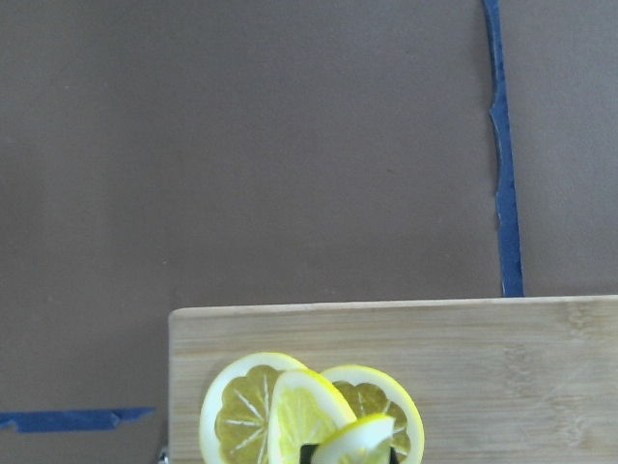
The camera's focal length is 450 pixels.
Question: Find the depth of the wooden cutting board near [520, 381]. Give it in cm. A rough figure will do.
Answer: 20 cm.

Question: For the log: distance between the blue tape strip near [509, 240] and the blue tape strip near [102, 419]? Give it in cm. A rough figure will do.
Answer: 22 cm.

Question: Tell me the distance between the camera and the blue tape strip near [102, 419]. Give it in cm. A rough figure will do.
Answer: 22 cm.

